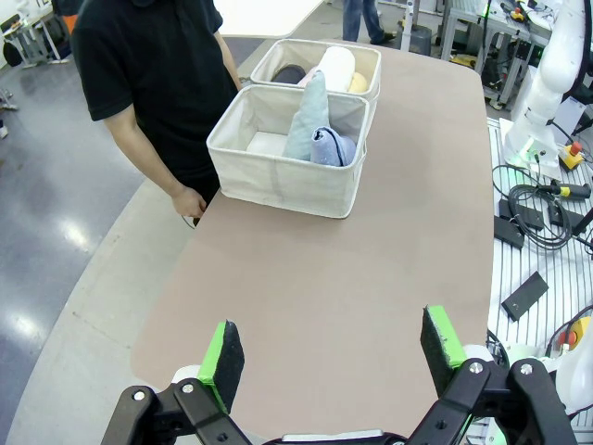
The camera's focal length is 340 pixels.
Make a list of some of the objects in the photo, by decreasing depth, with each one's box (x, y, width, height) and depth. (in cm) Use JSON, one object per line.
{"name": "gray trash can", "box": [395, 22, 37, 35], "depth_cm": 209.9}
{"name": "white table", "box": [214, 0, 108, 39], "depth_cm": 125.3}
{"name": "white fabric storage bin", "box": [251, 39, 131, 99], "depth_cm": 83.0}
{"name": "yellow cloth", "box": [348, 72, 20, 22], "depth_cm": 82.0}
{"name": "black rectangular plate", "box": [548, 206, 36, 23], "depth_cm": 78.7}
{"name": "black rectangular plate", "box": [498, 199, 46, 32], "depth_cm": 78.5}
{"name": "black rectangular plate", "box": [494, 216, 30, 33], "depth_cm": 77.3}
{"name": "white fabric storage bin", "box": [207, 85, 162, 133], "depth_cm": 76.7}
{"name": "white rolled towel", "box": [317, 46, 39, 46], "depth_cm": 73.9}
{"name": "black rectangular plate", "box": [501, 272, 48, 50], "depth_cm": 67.0}
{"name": "light blue folded cloth", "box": [310, 127, 47, 40], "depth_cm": 54.2}

